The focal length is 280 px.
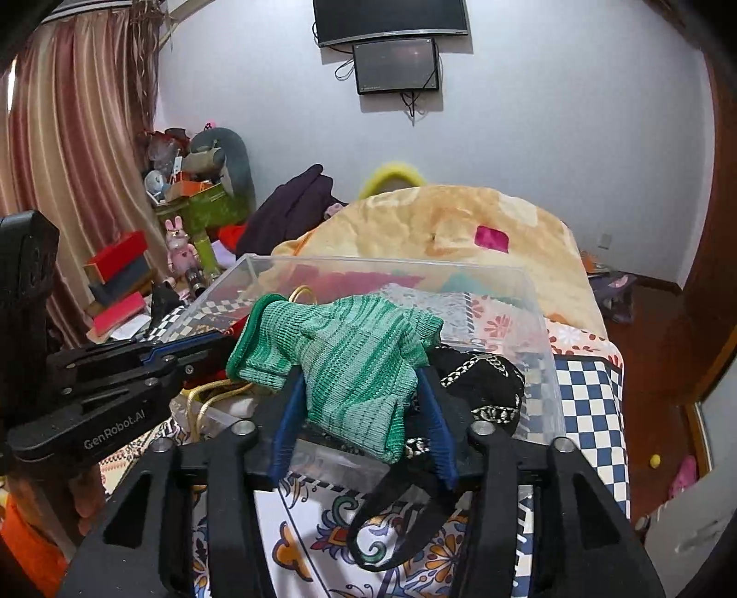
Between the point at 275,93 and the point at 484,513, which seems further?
the point at 275,93

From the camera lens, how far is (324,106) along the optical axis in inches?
48.77

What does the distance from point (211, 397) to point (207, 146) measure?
183.3 cm

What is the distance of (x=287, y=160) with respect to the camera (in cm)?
148.2

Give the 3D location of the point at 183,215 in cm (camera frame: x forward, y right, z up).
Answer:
(131.4, -98.8, 50.5)

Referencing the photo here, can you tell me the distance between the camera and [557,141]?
99.5 cm

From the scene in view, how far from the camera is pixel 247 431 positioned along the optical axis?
72mm

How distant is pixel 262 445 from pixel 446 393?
0.063 metres

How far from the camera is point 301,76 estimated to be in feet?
3.735

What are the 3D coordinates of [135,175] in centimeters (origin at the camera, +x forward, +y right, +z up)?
(121.7, -139.6, 80.5)

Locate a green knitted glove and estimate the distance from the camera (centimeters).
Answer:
[350, 359], 11.0 centimeters

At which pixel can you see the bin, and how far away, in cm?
[539, 341], 14.1 cm

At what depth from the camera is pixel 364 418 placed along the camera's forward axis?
9.7cm

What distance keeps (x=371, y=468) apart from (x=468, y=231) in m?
0.626

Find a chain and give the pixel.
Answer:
(479,382)

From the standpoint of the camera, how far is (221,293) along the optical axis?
231 mm

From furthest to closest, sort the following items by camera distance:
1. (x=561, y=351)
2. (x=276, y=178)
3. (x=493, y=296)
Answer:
(x=276, y=178), (x=561, y=351), (x=493, y=296)

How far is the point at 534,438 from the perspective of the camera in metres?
0.110

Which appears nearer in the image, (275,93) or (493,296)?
(493,296)

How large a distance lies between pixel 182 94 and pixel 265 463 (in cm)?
227.8
